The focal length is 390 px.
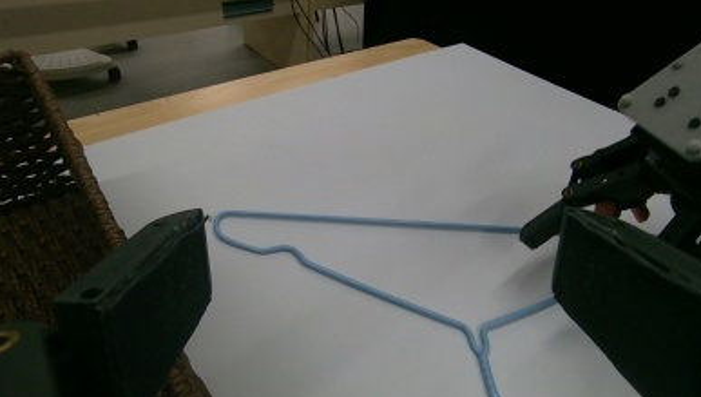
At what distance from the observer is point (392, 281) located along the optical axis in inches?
11.69

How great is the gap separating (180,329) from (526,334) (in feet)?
0.849

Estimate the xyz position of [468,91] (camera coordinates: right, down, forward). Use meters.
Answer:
(0.163, -0.148, 0.551)

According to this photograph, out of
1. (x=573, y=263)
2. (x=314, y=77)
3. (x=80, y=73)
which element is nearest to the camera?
(x=573, y=263)

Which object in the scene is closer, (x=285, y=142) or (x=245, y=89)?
(x=285, y=142)

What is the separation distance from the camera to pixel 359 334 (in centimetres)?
26.1

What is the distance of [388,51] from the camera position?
66.4 cm

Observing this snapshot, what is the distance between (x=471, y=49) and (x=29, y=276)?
66.4 cm

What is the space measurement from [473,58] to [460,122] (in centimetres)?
21.7

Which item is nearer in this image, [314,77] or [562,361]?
[562,361]

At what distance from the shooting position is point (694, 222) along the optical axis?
8.94 inches

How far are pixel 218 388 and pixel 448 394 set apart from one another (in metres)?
0.137

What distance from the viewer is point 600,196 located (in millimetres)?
270

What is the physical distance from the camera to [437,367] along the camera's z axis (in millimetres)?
250

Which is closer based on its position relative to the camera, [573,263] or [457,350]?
[573,263]

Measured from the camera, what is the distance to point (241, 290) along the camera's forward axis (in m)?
0.277

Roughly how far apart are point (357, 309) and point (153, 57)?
1.979 m

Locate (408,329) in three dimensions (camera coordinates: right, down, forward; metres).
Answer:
(0.039, 0.089, 0.268)

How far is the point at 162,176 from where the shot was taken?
35.9 cm

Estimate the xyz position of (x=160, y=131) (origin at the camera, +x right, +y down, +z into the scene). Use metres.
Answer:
(-0.202, -0.071, 0.412)

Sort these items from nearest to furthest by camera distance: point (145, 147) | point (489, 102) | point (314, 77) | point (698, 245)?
point (698, 245) < point (145, 147) < point (489, 102) < point (314, 77)

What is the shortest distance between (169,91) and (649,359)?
1815mm

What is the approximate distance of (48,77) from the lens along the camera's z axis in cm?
147.2
